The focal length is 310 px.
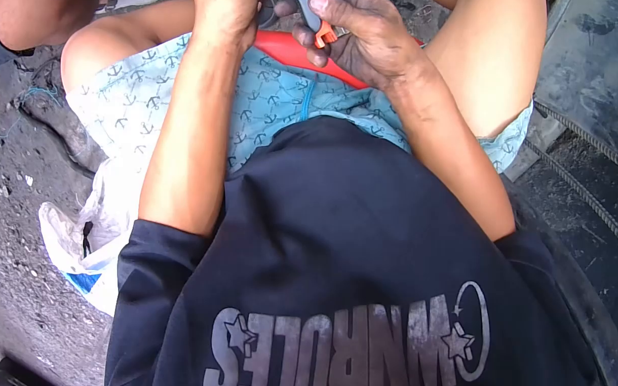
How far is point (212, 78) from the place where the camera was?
0.23 metres

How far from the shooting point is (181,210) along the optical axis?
261 millimetres

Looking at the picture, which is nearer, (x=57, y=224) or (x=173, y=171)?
(x=173, y=171)

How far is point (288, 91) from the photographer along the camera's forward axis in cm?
34.5

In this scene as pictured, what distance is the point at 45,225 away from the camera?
63.5 cm

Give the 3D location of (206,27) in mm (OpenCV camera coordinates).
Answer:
(-77, -128, 207)

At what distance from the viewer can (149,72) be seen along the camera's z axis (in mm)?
262

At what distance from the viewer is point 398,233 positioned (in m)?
0.25

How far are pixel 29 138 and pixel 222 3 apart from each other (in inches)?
45.20

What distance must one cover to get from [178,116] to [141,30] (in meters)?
0.16

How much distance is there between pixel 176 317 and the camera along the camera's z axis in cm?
18.7

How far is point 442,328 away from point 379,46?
218 millimetres

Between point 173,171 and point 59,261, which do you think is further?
point 59,261

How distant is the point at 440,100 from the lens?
0.25m

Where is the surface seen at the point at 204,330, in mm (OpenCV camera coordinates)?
(-72, 96, 192)

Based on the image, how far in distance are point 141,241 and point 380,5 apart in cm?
29.3

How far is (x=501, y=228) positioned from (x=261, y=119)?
0.28 meters

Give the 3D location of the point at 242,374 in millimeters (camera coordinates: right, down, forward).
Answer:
(-46, 130, 191)

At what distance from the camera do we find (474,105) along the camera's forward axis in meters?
0.28

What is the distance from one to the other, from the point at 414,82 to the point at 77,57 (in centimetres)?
32.7
